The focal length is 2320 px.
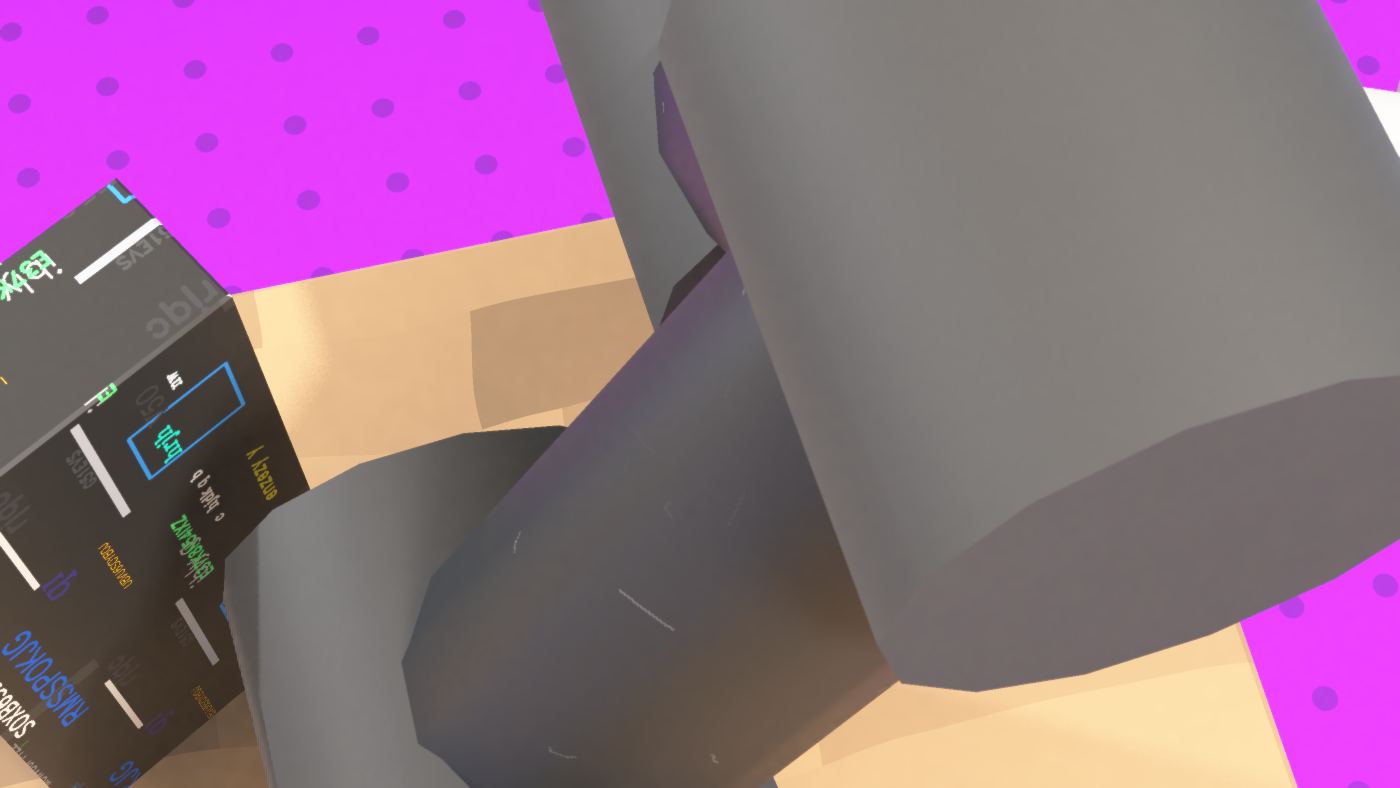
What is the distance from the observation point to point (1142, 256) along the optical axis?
28.2 centimetres

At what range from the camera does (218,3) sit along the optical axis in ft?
4.965

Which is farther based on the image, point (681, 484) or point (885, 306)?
point (681, 484)

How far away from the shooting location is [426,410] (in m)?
0.631

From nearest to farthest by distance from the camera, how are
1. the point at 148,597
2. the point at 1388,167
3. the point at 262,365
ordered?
the point at 1388,167, the point at 148,597, the point at 262,365

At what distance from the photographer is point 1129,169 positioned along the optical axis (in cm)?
28.7

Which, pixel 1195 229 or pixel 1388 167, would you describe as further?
pixel 1388 167

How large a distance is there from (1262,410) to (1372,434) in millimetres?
28

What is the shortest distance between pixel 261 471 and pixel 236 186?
0.967 meters

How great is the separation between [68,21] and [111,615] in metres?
1.074

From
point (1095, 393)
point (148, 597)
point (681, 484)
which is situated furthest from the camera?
point (148, 597)

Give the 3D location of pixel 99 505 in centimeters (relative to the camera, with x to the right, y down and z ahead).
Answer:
(-12.3, 2.3, 47.5)

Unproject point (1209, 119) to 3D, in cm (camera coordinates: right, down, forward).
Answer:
(6.4, -3.4, 29.0)

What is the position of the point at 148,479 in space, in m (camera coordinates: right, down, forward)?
(-0.115, 0.018, 0.482)

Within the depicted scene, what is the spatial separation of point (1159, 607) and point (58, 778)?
12.38 inches

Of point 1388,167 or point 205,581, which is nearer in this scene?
point 1388,167

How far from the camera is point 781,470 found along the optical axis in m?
0.338

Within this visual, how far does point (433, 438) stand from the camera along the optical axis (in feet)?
2.058

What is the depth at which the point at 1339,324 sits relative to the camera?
279 mm

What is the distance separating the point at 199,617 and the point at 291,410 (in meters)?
0.098

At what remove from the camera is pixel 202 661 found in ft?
1.854

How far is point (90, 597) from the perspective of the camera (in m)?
0.500

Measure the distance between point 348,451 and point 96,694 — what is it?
0.115 meters
